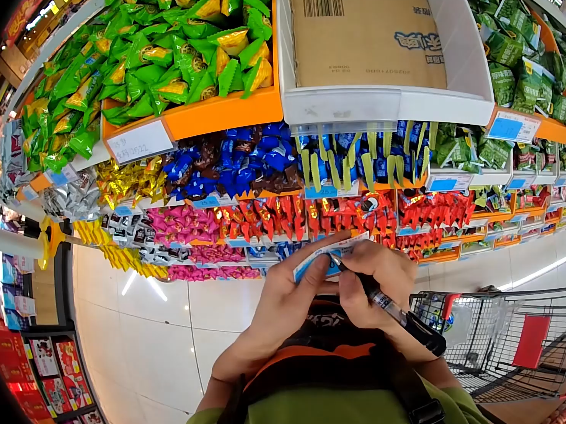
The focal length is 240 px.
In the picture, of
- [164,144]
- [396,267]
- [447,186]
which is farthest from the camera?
[447,186]

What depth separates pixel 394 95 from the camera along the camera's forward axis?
0.543ft

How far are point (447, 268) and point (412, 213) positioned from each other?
3.801ft

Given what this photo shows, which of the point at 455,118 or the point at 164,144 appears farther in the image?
the point at 164,144

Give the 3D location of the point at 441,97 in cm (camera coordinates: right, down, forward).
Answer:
(13.9, -10.4, 15.7)

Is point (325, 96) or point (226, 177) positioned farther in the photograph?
point (226, 177)

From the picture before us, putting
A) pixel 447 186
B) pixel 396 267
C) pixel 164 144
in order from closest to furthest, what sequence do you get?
pixel 396 267, pixel 164 144, pixel 447 186

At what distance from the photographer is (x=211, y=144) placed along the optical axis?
34.0cm

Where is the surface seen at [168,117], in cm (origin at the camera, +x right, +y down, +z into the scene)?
(-11.4, -8.9, 19.6)

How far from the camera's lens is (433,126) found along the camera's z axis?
27.9cm

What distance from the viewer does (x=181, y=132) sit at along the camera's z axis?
212 millimetres

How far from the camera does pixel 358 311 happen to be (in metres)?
0.18

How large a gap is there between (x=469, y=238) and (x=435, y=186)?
50.4cm

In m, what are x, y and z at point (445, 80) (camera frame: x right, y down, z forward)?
(0.206, -0.174, 0.217)

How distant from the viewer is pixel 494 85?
145mm

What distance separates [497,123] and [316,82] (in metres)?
0.22

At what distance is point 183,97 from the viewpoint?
0.18 metres

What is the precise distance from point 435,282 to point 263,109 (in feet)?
5.05

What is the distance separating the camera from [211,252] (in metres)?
0.73

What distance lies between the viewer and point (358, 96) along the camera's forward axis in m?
0.17

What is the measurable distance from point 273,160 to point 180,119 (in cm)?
15.0

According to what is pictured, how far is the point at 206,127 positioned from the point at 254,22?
0.353 ft

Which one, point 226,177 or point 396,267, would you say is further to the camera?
point 226,177
